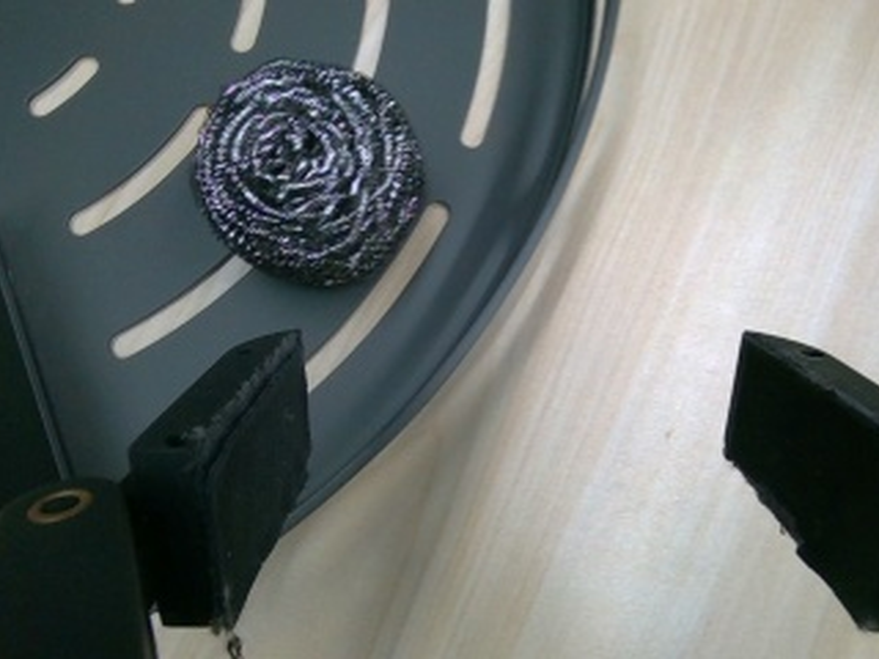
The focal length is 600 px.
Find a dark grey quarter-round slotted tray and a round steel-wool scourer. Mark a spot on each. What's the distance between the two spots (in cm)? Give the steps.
Dark grey quarter-round slotted tray: pixel (9, 152), depth ≈ 18.4 cm
Round steel-wool scourer: pixel (309, 171), depth ≈ 14.5 cm
Difference across the image ≈ 10.6 cm
Depth difference = 18.4 - 14.5 = 3.9 cm
Straight-line distance = √(difference across the image² + depth difference²) = √(10.6² + 3.9²) = 11.3 cm
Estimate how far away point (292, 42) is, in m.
0.19
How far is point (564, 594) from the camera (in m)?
0.17
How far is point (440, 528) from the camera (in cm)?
17.6
